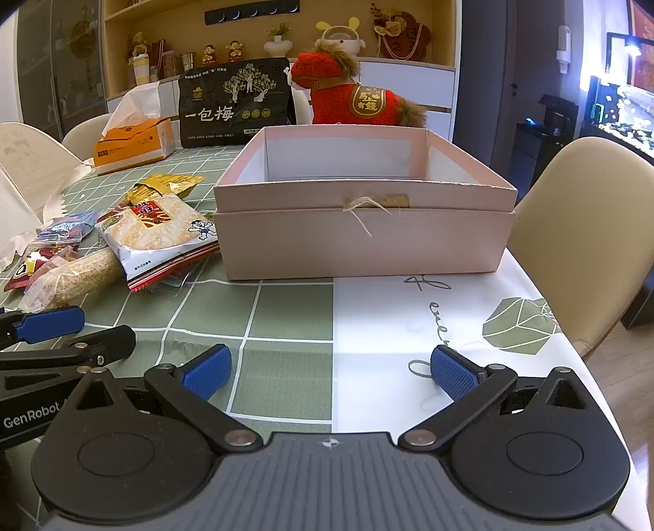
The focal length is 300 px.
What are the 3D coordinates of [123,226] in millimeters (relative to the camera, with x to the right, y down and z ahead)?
(-159, -39, 193)

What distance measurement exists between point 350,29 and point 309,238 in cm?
141.4

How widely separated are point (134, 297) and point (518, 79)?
302.6cm

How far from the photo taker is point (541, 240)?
621mm

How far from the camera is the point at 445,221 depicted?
0.181 meters

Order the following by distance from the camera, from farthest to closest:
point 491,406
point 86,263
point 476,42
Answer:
point 476,42 > point 86,263 > point 491,406

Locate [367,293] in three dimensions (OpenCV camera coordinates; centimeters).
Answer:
(2.4, 1.1, 19.4)

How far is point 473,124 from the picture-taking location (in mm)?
2663

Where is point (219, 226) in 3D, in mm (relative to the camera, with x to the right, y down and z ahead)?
(-68, -31, 177)

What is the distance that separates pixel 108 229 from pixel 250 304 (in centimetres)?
13.2

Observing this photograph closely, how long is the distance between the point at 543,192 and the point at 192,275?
0.780 meters

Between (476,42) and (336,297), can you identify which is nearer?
(336,297)

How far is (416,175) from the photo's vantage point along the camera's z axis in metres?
0.351

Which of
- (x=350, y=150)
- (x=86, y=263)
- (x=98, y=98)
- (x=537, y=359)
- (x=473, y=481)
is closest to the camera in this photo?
(x=473, y=481)

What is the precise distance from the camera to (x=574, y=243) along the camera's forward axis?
51.3 cm

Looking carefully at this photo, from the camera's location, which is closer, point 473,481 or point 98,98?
point 473,481

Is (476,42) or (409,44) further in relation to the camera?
(476,42)

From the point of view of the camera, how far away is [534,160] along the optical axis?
1541 millimetres

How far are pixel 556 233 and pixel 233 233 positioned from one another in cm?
71.5

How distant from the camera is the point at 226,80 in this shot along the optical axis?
0.451 metres

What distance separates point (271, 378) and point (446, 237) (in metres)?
0.137

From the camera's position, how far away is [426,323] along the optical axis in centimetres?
17.4

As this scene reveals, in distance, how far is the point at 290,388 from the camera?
0.459 ft
